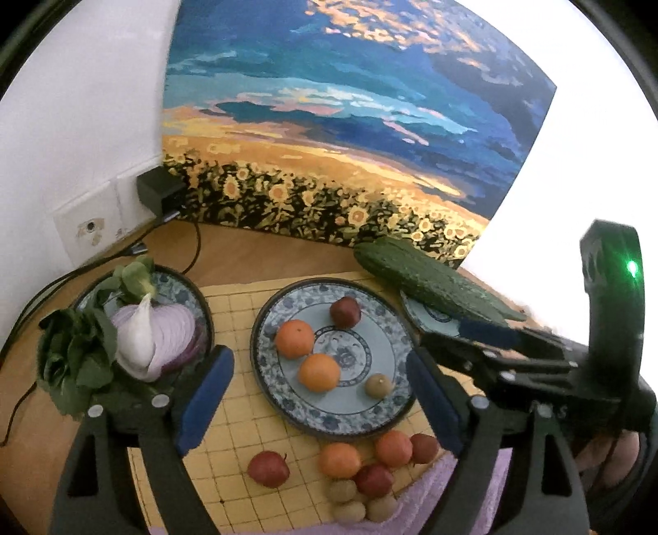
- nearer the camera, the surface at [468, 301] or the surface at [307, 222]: The surface at [468, 301]
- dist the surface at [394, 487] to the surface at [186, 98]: 17.9 inches
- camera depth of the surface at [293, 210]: 12.7 inches
